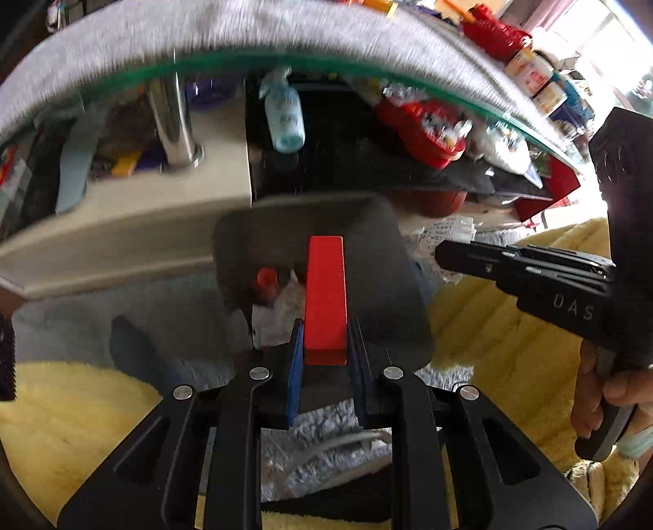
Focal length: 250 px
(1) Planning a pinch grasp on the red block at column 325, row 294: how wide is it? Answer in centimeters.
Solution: roughly 2.0 cm
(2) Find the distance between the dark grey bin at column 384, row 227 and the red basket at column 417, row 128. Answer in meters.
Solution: Around 0.180 m.
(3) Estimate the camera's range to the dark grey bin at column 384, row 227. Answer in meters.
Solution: Depth: 0.263 m.
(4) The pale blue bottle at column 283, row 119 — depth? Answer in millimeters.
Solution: About 251 mm from the camera.
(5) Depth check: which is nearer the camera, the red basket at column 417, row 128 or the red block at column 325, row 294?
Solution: Looks like the red block.
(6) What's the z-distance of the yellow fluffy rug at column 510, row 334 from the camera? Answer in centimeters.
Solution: Maybe 22.0 cm.
